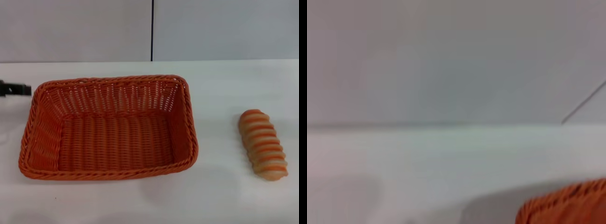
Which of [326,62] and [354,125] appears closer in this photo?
[326,62]

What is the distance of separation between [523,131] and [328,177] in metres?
0.277

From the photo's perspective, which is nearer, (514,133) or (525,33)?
(525,33)

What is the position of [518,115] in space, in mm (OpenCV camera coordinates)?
(97, 3, 423)

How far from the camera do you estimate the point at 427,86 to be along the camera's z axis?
321mm

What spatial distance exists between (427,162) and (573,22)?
0.233 metres

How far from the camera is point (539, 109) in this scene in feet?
1.383

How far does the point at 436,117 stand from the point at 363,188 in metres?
0.127

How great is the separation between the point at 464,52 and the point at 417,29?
2.22 inches

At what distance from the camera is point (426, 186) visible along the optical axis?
0.351 m

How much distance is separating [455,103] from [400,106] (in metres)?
0.069

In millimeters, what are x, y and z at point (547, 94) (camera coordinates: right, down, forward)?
(128, -26, 389)

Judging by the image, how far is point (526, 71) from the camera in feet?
1.081

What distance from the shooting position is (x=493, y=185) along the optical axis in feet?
1.207

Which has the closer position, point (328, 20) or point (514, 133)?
point (328, 20)

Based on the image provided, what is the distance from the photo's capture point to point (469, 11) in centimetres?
23.1

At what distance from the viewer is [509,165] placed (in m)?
0.390

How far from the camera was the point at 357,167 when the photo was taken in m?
0.348

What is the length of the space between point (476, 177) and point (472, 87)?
0.119 metres

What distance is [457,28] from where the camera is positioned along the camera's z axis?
24.6 centimetres

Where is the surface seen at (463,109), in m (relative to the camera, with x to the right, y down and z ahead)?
(0.014, -0.006, 0.377)
